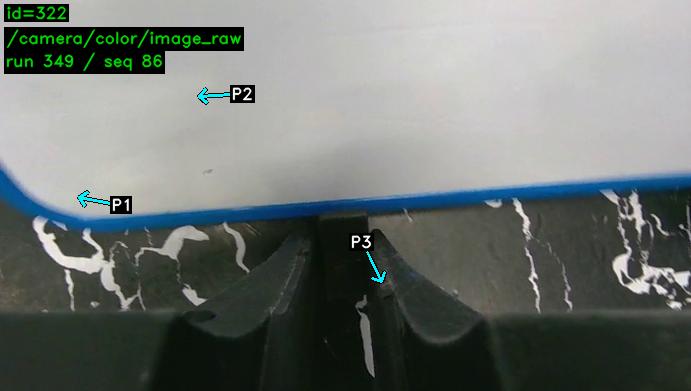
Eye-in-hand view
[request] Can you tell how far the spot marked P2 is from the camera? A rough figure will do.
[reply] around 13 centimeters
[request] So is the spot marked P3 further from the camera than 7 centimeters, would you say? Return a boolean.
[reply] true
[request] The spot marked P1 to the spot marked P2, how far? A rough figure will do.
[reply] around 6 centimeters
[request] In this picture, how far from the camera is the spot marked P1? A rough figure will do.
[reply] around 14 centimeters
